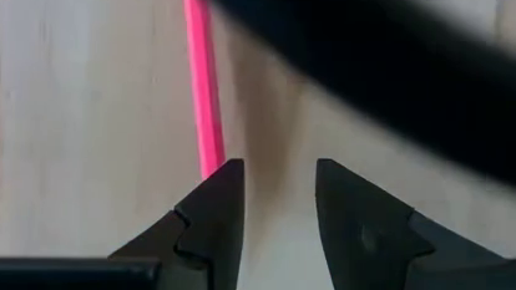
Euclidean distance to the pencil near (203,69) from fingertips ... 4.7 cm
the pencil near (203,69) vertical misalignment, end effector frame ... 2.2 cm up
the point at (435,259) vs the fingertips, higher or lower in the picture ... lower
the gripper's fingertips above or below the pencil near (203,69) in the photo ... below
